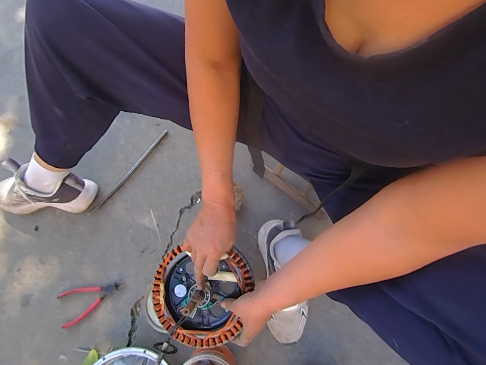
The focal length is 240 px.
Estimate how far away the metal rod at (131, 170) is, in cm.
66.9
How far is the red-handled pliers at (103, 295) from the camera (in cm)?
55.6
